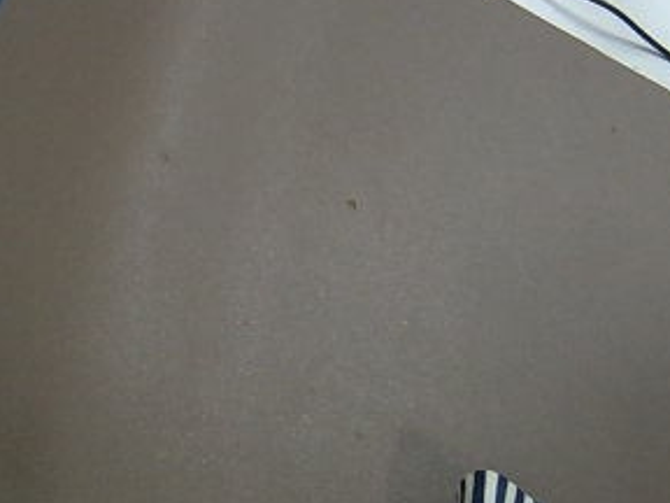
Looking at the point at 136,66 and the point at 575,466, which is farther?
the point at 575,466

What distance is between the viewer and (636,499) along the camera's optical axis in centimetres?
33.3

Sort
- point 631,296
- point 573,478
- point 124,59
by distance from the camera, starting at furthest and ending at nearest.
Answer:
point 631,296, point 573,478, point 124,59

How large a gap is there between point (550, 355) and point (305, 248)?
86mm

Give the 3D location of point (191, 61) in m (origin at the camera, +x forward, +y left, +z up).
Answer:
(0.315, 0.042, 0.056)

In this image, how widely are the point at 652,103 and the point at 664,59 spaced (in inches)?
8.89

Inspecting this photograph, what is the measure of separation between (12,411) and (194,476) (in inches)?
1.86

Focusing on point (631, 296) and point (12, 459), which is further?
point (631, 296)

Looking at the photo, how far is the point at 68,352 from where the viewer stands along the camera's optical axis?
0.258m

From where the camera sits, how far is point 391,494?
0.290 m

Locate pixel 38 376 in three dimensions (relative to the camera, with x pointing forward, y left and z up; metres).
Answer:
(0.252, 0.070, -0.030)

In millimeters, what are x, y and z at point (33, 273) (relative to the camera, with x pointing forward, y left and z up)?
(262, 74, -5)

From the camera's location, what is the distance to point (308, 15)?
13.69 inches

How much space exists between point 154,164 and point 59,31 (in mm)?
46

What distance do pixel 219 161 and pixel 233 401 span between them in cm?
7.1

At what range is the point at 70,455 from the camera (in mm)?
248

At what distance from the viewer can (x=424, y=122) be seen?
354mm

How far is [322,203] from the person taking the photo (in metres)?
0.318

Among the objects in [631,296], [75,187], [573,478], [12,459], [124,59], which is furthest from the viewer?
[631,296]

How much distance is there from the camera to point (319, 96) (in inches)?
13.20

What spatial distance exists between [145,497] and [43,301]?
5.4cm

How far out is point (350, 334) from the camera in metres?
0.304

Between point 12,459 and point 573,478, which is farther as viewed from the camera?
point 573,478
